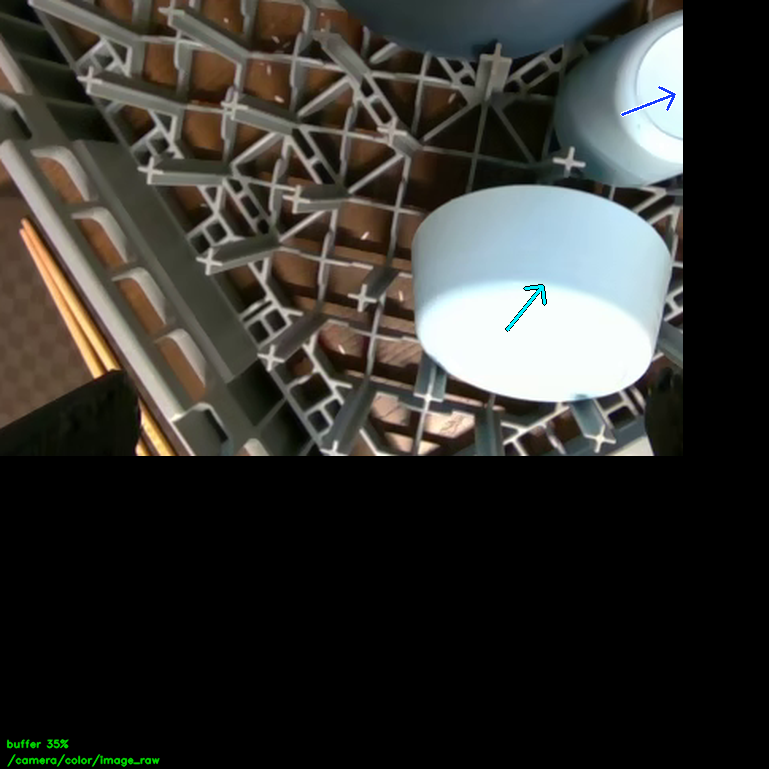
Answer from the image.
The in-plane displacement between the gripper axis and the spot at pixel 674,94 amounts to 11cm to the right and 4cm up.
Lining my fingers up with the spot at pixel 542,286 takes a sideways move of 6cm to the right.
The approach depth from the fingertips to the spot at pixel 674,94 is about 12cm.
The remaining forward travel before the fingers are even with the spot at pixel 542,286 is 9cm.
